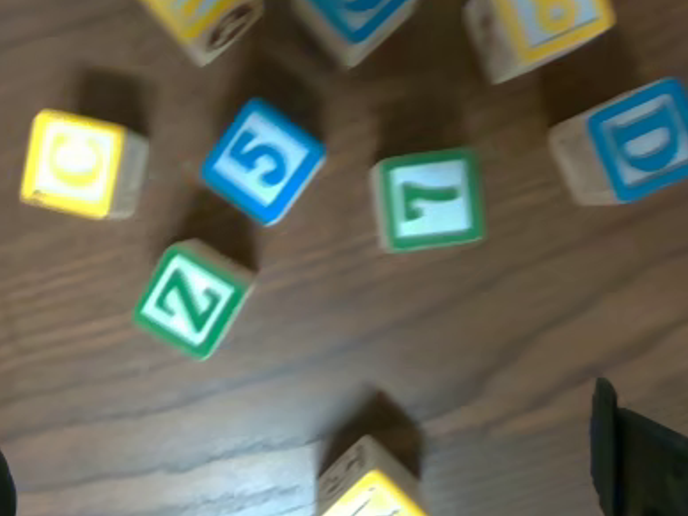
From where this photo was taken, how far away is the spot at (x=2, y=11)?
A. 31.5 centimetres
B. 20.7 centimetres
B.

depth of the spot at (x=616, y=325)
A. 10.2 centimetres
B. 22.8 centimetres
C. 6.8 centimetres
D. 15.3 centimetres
B.

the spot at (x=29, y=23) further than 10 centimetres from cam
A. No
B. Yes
B.

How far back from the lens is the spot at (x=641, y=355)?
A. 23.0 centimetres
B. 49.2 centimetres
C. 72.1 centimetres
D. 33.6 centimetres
A.

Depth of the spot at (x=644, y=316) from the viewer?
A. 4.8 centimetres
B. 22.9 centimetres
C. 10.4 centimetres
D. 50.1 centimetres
B.

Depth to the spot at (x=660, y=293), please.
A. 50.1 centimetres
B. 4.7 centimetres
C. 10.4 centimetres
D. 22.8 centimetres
D.

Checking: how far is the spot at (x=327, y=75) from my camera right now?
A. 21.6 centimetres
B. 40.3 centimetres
A.

